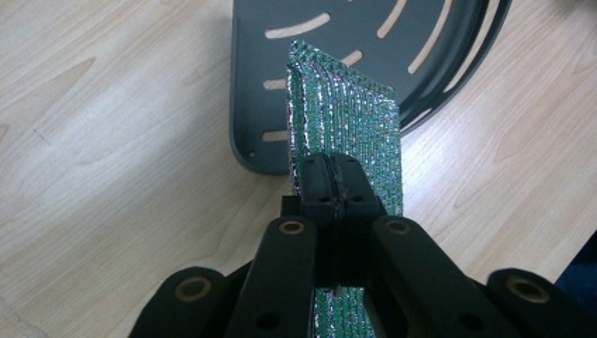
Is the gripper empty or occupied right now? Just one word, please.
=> Occupied
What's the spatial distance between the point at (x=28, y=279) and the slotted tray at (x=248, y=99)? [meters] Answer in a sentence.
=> The distance from the point at (x=28, y=279) to the slotted tray at (x=248, y=99) is 0.197 meters.
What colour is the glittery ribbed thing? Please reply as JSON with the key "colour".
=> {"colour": "green"}
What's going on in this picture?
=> A black gripper holds a sparkly green, ribbed pad above a pale wood-grain surface, with a dark slotted tray lying nearby.
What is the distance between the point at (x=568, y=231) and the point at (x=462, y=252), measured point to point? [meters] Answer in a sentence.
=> The straight-line distance between the point at (x=568, y=231) and the point at (x=462, y=252) is 0.115 meters.
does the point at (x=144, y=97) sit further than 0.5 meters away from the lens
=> nope
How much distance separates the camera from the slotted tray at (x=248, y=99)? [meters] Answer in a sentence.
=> Seen from the camera, the slotted tray at (x=248, y=99) lies at a depth of 0.235 meters.
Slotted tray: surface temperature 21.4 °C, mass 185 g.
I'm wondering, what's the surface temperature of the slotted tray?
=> The slotted tray's surface temperature is 21.4 °C.
